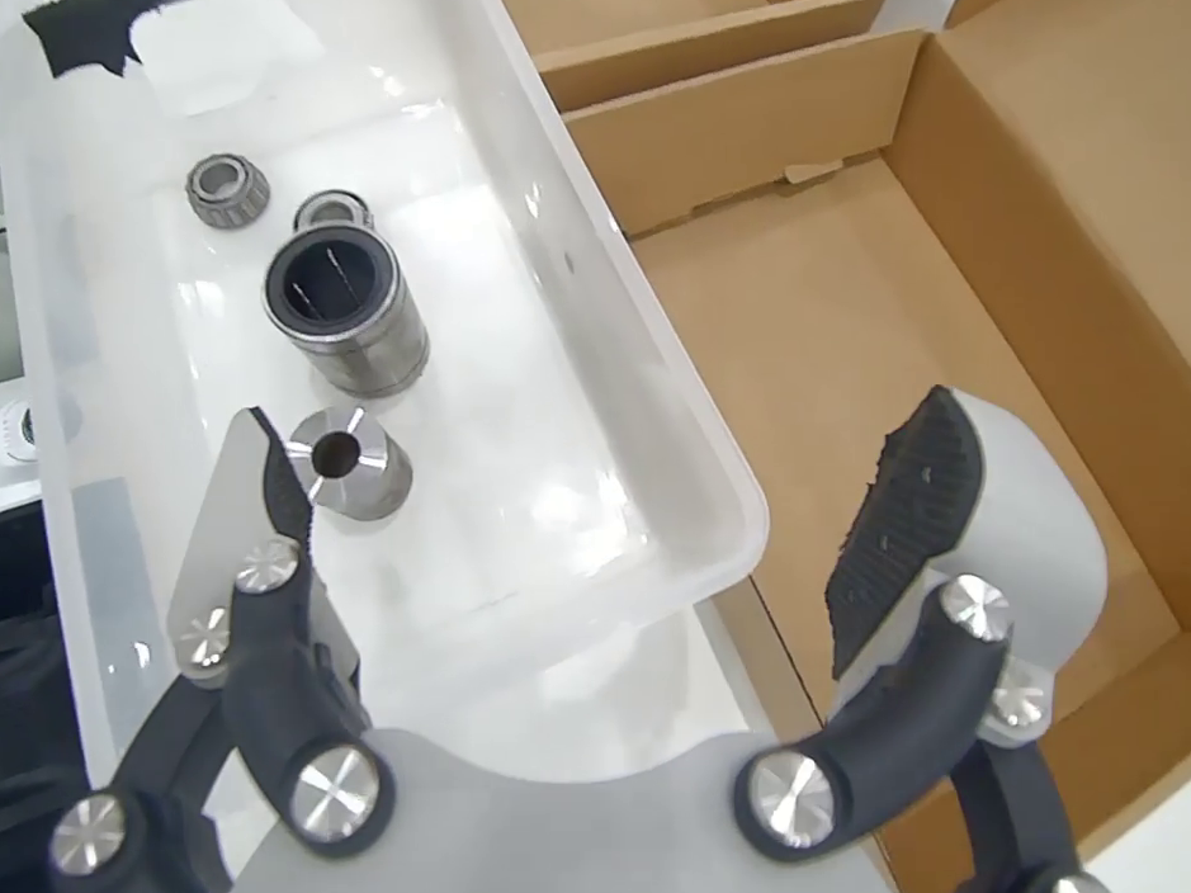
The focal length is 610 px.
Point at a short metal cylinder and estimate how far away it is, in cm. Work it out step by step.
Location: (338, 291)
Endpoints: (288, 240), (418, 374)
Apparent span = sqrt((418 - 288)^2 + (374 - 240)^2) = 187 px
Real span: about 7.7 cm
Depth = focal length * real span / apparent span = 610 * 7.7 / 187 = 25.1 cm
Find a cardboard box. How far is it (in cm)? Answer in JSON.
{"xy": [1133, 207], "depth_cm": 24.5}
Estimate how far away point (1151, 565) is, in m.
0.269
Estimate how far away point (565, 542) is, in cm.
27.0
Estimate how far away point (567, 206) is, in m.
0.229
